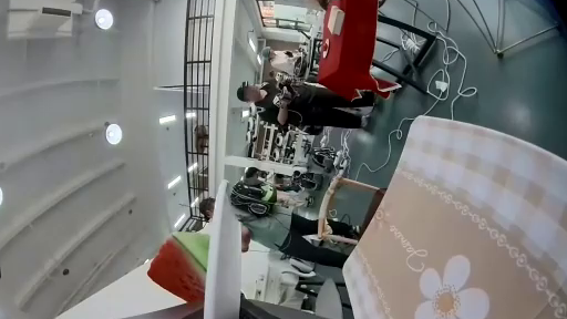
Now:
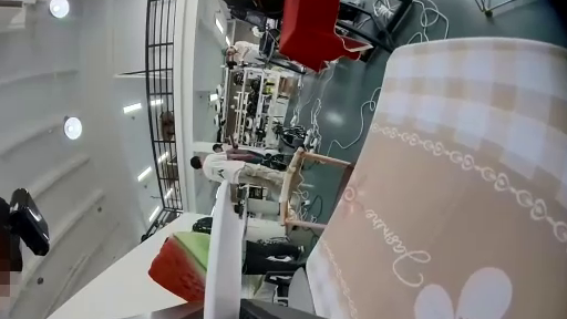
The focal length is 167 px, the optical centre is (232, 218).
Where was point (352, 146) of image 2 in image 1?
[380, 170]
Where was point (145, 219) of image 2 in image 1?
[171, 225]
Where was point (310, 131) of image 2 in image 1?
[340, 152]
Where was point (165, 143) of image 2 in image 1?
[198, 155]
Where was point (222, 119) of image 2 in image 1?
[253, 135]
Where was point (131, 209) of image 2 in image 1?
[159, 214]
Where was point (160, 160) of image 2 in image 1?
[190, 170]
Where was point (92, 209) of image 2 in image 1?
[123, 211]
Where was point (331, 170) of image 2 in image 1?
[361, 191]
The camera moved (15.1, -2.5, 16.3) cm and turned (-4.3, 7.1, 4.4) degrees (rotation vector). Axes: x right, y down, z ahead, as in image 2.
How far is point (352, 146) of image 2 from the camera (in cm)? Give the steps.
Same point in image 1: (380, 170)
Lens distortion: too large to triangulate
Depth: about 119.0 cm
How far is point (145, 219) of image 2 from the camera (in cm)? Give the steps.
Same point in image 1: (171, 225)
Lens distortion: too large to triangulate
Depth: about 722.3 cm
